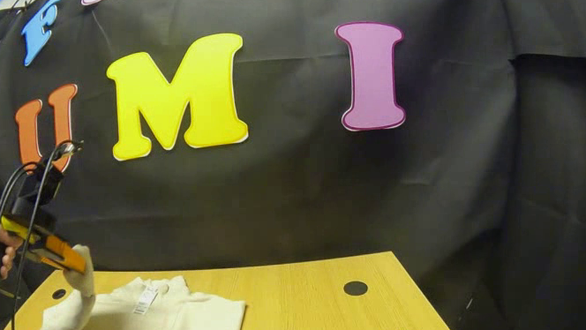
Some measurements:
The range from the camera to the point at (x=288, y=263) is 30.0 inches.
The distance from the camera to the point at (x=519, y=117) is 24.6 inches.
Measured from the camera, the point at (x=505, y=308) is 22.4 inches away.
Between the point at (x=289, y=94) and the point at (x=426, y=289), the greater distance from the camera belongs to the point at (x=426, y=289).
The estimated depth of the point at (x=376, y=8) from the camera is 24.7 inches.
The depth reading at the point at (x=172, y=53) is 24.7 inches.
